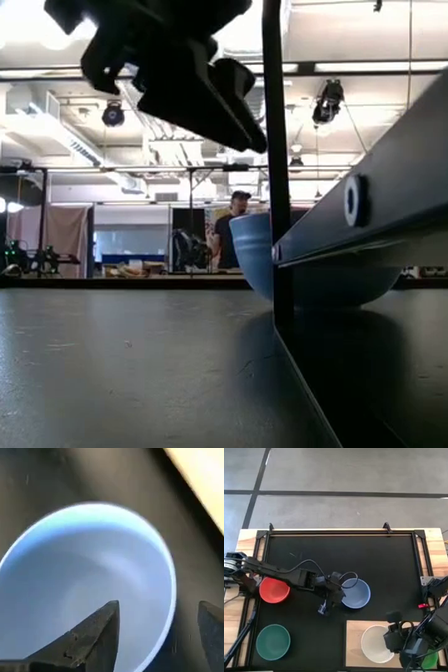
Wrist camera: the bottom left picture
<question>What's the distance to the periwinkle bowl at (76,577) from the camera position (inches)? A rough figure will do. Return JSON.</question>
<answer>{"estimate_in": 10}</answer>
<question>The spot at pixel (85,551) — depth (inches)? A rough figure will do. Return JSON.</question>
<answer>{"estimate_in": 10}</answer>
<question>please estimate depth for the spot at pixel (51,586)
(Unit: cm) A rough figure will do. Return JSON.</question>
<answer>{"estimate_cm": 24}</answer>
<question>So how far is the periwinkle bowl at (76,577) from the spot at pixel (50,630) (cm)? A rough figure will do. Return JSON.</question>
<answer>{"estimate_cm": 6}</answer>
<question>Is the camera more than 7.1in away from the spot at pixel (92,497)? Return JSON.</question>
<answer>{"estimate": true}</answer>
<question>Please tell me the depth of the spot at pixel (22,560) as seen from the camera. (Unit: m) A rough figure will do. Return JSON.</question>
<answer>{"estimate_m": 0.22}</answer>
